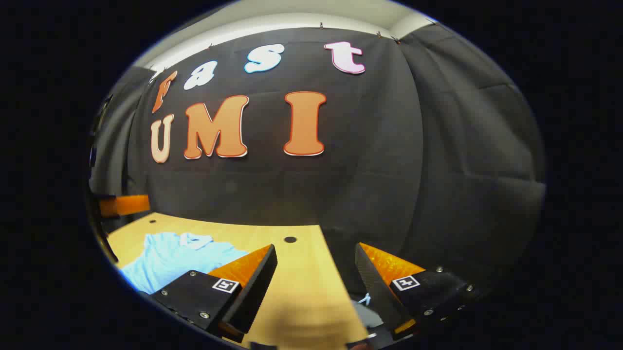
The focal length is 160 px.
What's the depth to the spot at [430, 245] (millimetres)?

495 millimetres

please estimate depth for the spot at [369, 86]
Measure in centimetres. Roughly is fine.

57 centimetres

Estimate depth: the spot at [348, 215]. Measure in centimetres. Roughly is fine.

67 centimetres

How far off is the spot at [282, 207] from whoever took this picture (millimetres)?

691 millimetres

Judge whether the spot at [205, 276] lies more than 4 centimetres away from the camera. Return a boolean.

True

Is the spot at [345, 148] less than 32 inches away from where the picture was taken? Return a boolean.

True

